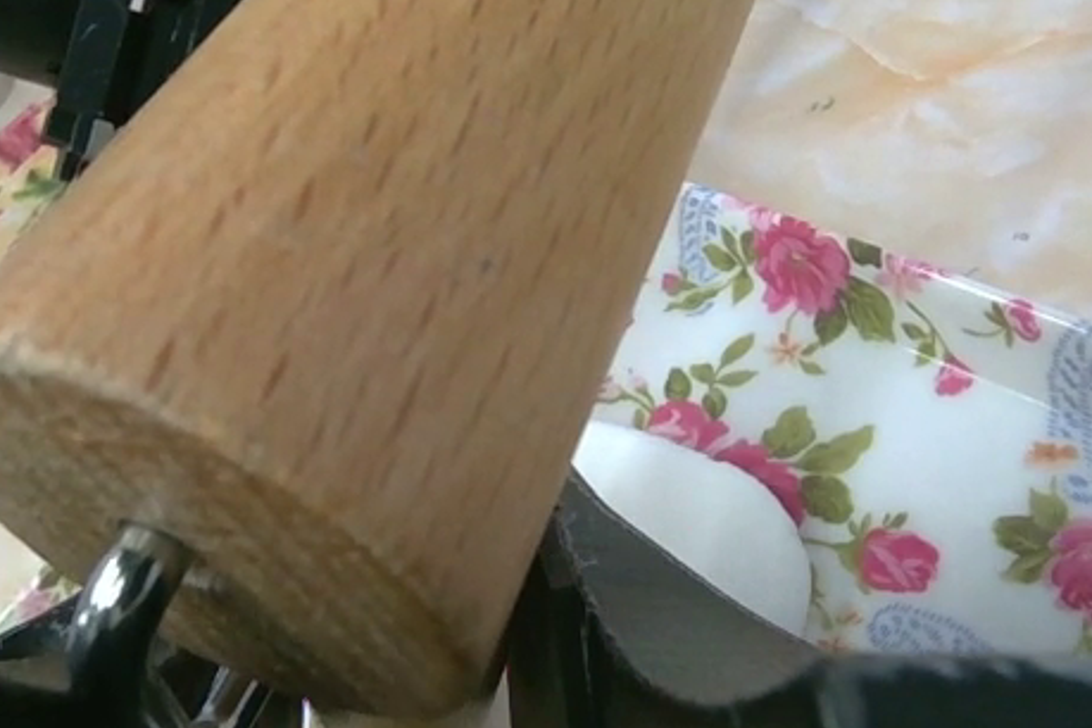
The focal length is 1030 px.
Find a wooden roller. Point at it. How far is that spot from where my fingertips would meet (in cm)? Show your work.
Where the fingertips would meet: pixel (418, 446), depth ≈ 14.9 cm
Wooden roller: pixel (272, 358), depth ≈ 7.3 cm
Ahead = object depth − fingertip depth = 7.3 − 14.9 = -7.6 cm
Right of the fingertips ≈ -0.8 cm
Down from the fingertips ≈ -1.7 cm
Distance = √(ahead² + right² + down²) = √((-7.6)² + (-0.8)² + (-1.7)²) = 7.8 cm
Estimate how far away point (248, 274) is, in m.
0.08
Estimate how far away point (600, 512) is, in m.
0.11
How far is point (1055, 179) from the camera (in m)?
0.21
